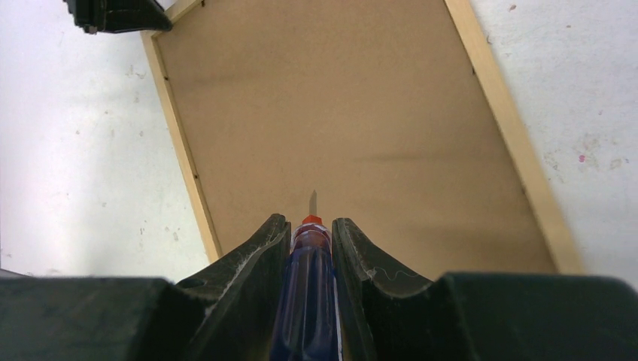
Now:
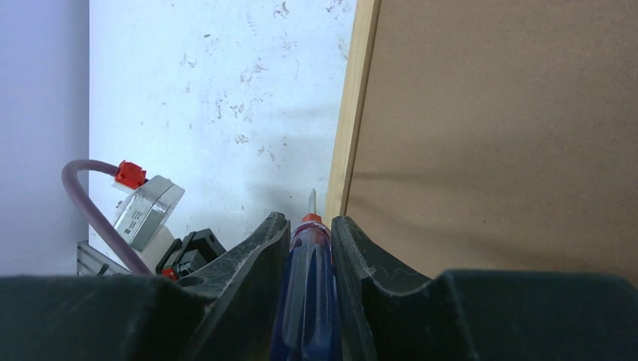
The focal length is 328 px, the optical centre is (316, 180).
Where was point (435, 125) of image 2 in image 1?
[367, 127]
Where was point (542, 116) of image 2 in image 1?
[435, 120]
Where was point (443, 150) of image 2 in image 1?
[374, 145]
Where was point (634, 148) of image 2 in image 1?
[484, 139]
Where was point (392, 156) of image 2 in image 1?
[337, 151]
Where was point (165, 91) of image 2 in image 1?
[109, 100]
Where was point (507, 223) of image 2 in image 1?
[419, 192]
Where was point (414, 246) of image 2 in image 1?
[357, 217]
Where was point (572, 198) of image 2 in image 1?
[455, 172]
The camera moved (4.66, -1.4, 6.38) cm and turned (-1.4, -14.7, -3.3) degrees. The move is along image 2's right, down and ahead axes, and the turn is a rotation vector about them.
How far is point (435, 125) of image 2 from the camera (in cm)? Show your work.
Same point in image 1: (367, 127)
Lens distortion: small
With the camera's turn undone = (367, 127) rotated by (1.4, 14.7, 3.3) degrees = (463, 120)
Shift in x = 463 − 435 = 28 px
Pixels from centre = 463 − 316 = 147 px
Depth = (focal length × move right − pixels from centre × move ahead) ÷ shift = (328 × 4.66 − 147 × 6.38) ÷ 28 = (1528.48 − 937.86) ÷ 28 = 590.62 ÷ 28 = 21.1 cm
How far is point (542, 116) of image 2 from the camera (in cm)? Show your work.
Same point in image 1: (435, 120)
Lens distortion: small
With the camera's turn undone = (435, 120) rotated by (1.4, 14.7, 3.3) degrees = (548, 113)
Shift in x = 548 − 542 = 6 px, too small to triangulate
Depth by eye ≈ 18.3 cm
